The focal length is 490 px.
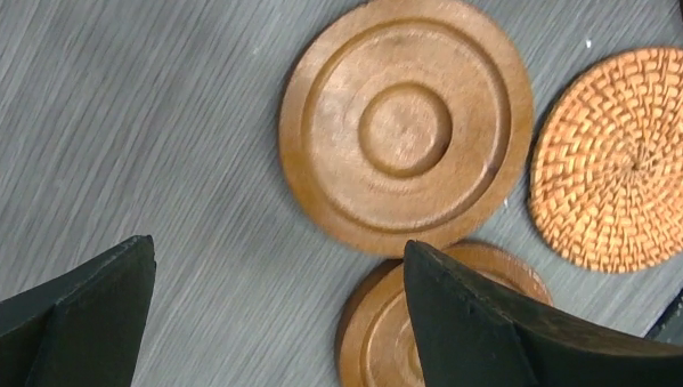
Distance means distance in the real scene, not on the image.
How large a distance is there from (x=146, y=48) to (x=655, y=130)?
0.750 ft

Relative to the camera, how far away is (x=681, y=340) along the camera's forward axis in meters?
0.29

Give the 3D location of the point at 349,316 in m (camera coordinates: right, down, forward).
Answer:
(0.003, 0.057, 0.230)

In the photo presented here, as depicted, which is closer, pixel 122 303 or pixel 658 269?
pixel 122 303

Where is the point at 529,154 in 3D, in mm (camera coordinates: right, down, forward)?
(86, -18, 237)

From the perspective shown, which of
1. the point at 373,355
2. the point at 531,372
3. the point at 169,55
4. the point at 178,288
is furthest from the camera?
the point at 373,355

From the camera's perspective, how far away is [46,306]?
8.5 centimetres

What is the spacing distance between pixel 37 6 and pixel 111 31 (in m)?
0.03

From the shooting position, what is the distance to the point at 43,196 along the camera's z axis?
0.19 meters

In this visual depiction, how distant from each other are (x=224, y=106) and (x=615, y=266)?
20.3 centimetres

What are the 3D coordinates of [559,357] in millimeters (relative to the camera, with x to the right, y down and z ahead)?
(29, 22, 70)

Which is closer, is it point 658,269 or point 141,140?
point 141,140

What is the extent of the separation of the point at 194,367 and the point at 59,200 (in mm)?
98

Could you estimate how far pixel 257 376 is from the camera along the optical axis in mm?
235

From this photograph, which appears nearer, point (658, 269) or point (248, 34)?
point (248, 34)

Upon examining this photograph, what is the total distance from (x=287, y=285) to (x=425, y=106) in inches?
3.95

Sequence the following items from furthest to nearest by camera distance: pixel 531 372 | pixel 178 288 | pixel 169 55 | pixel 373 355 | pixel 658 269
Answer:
pixel 658 269
pixel 373 355
pixel 178 288
pixel 169 55
pixel 531 372

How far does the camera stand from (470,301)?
100 millimetres

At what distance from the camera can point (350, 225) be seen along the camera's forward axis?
213 mm

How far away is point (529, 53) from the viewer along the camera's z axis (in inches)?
8.81

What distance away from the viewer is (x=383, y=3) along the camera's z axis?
0.636 ft

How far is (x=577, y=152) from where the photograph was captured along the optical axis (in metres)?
0.24

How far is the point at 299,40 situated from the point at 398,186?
75mm
